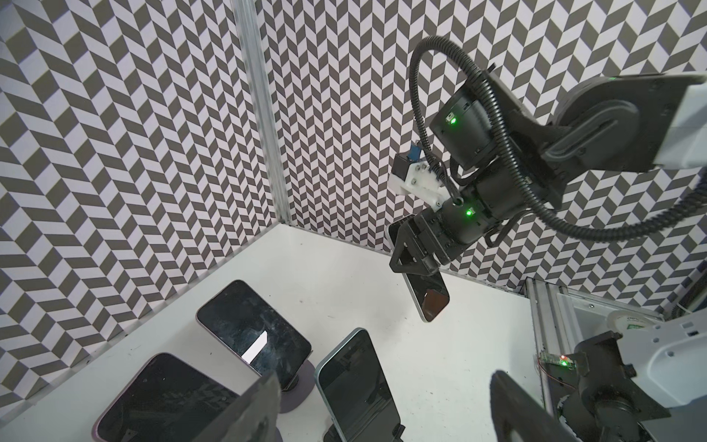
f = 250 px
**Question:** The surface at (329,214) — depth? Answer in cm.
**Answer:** 74.7 cm

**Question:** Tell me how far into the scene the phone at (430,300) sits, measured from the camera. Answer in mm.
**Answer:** 357 mm

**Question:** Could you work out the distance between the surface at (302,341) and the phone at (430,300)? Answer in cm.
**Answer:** 20.0 cm

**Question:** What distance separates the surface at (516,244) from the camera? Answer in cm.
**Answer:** 58.9 cm

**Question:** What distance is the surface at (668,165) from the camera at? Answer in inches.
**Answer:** 6.7 in

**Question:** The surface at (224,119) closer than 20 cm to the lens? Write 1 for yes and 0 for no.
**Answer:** 0

